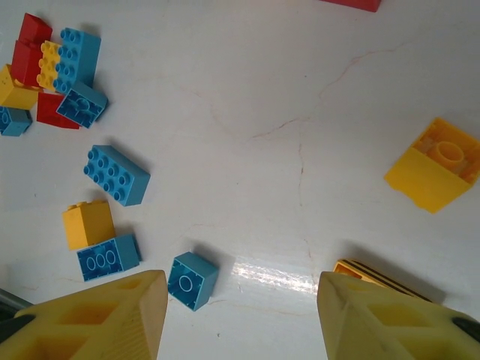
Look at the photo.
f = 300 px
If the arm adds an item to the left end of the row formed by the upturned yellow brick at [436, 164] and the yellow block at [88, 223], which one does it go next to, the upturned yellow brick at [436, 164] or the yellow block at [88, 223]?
the yellow block
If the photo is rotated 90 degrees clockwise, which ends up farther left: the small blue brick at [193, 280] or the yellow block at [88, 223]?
the small blue brick
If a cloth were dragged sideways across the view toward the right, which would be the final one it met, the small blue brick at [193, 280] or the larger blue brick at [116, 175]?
the small blue brick
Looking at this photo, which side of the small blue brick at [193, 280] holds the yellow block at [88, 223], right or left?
left
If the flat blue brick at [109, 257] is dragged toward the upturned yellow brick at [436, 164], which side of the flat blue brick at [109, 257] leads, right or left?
right
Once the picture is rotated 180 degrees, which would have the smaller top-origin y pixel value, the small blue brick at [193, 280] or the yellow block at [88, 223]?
the small blue brick
